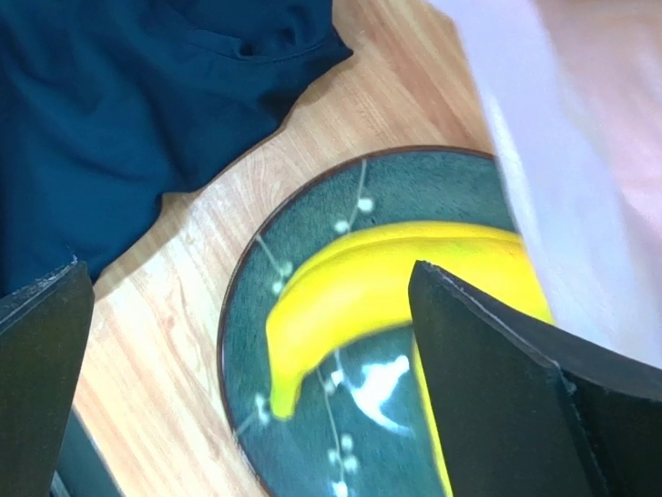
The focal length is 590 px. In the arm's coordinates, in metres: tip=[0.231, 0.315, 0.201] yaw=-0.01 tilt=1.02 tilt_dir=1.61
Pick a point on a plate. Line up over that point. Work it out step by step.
Plate: pixel (312, 463)
Spot straight below the gripper: (279, 284)
Error right in the image ≈ 0.017 m
Error up in the image ≈ -0.092 m
Image right, in the arm's axes = (cos(yaw), sin(yaw)) = (cos(-0.01), sin(-0.01)) = (1.000, -0.010)
Image up, in the arm's axes = (-sin(yaw), cos(yaw)) = (0.010, 1.000)
Move = error right × image right + error up × image up = 0.017 × (1.000, -0.010) + (-0.092) × (0.010, 1.000) = (0.016, -0.092) m
Goal = tip + move = (0.231, 0.315) + (0.016, -0.092) = (0.247, 0.223) m
Distance to move = √(0.016² + (-0.092)²) = 0.093 m
Lined up already (within 0.02 m)? 0.093 ≥ 0.02, so no
